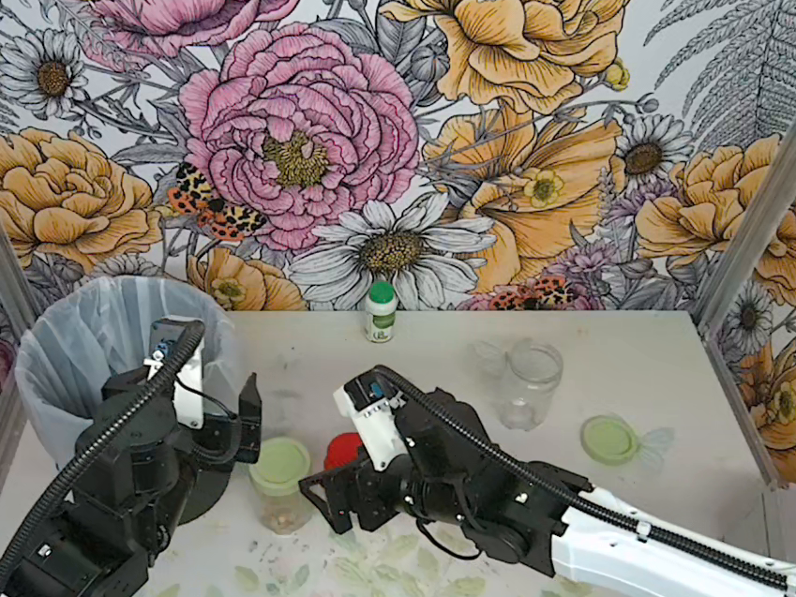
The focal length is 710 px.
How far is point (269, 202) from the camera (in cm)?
109.6
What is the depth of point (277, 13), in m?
0.889
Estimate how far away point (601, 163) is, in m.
1.048
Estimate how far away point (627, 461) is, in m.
1.053
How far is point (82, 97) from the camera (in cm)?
96.9
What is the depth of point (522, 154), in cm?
104.5
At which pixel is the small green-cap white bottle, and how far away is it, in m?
(380, 323), 1.167 m
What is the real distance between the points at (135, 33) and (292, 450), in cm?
56.5
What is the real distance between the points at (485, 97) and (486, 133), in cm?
5.1
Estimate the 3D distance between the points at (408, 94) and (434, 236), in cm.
24.7
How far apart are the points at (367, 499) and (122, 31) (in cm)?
67.1
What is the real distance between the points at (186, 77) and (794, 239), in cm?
90.2
